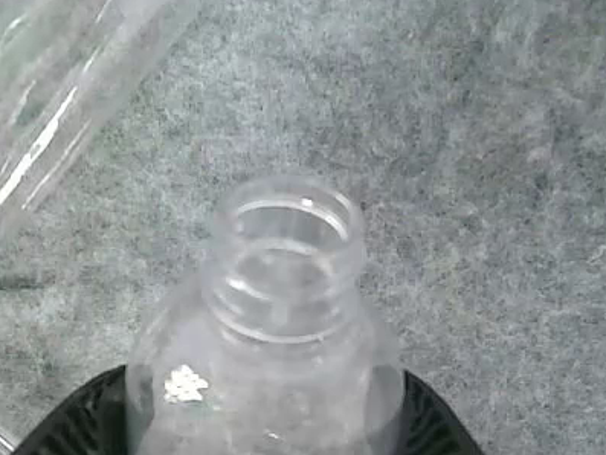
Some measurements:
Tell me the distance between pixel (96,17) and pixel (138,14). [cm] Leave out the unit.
1.2

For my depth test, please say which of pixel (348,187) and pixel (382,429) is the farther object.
pixel (348,187)

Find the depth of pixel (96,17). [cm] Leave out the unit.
19.5

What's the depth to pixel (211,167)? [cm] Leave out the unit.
19.7

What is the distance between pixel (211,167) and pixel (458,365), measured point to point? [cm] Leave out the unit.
9.1

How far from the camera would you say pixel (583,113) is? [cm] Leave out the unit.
19.6

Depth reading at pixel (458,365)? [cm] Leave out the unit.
19.9

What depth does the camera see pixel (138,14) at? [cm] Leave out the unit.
19.5

